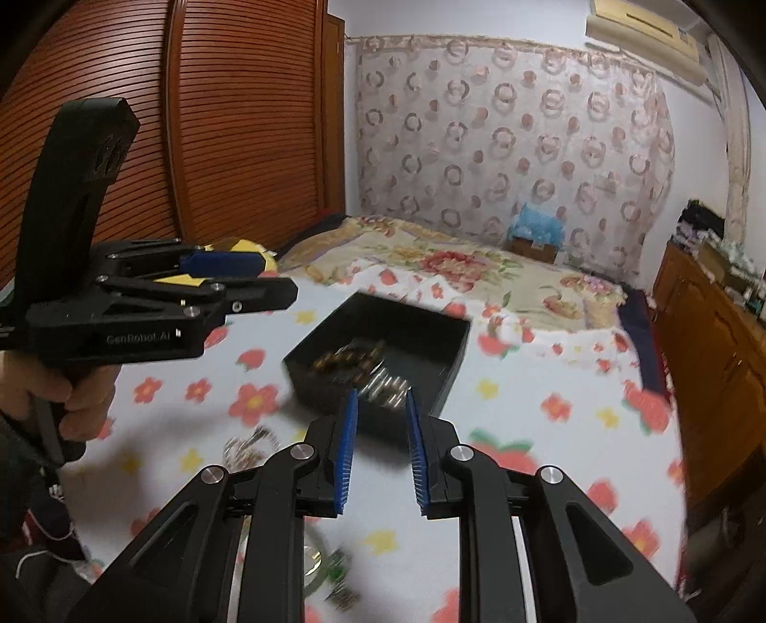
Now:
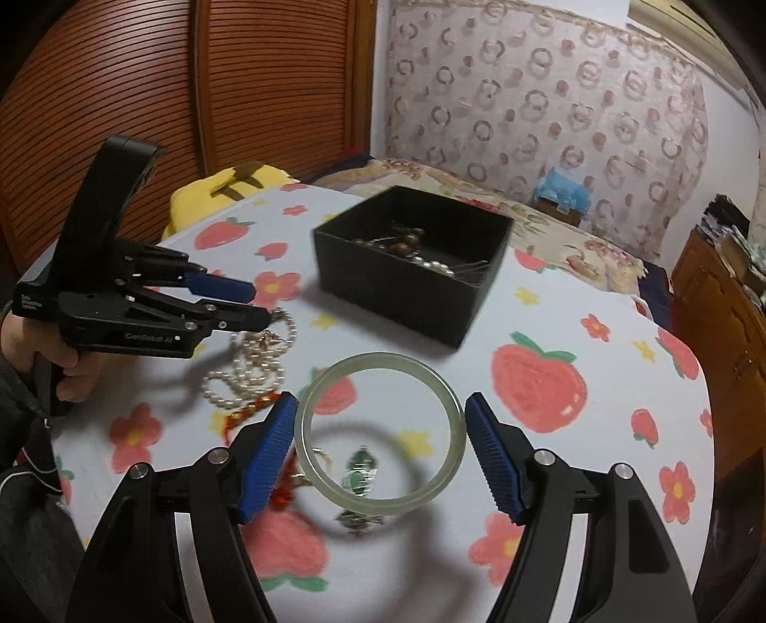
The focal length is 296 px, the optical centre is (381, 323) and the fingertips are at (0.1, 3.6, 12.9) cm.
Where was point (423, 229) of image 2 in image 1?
[386, 340]
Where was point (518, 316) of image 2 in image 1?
[478, 412]
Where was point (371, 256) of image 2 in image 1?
[333, 390]
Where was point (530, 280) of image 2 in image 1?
[491, 369]
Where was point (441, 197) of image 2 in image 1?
[402, 299]
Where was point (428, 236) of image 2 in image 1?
[392, 342]
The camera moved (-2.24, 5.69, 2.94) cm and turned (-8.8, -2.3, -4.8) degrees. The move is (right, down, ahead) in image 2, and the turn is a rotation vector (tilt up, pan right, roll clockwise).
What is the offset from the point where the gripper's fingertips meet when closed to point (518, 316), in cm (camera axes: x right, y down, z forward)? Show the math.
Match in image 1: (478, 412)
Lens distortion: too large to triangulate
Estimated depth ≈ 23.3 cm
Right of the camera ≈ 11.7 cm
Down from the camera ≈ -0.6 cm
From the fingertips = (right, down, depth) - fingertips = (11.7, -0.6, 23.3) - (0.1, 3.6, 12.9) = (11.6, -4.2, 10.4) cm
Between the fingers? no
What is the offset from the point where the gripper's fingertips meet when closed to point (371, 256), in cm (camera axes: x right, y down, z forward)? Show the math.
Match in image 1: (333, 390)
Lens distortion: small
With the camera's turn undone = (333, 390) rotated by (8.8, 2.3, 4.8) degrees = (343, 340)
Shift in y = 340 - 256 = 84 px
Pixels from centre = 340 - 323 = 17 px
Depth = (focal length × move down - pixels from centre × move ahead) / shift = (296 × 5.69 - 17 × 2.94) / 84 = (1684.24 - 49.98) / 84 = 1634.26 / 84 = 19.5 cm
Right of the camera = (x - centre x) × depth / focal length = (371 - 381) × 19.5 / 296 = -0.7 cm
Down from the camera = (y - centre y) × depth / focal length = (256 - 323) × 19.5 / 296 = -4.4 cm
From the fingertips = (right, down, depth) - fingertips = (-0.7, -4.4, 19.5) - (0.1, 3.6, 12.9) = (-0.8, -8.0, 6.6) cm
Between the fingers? no
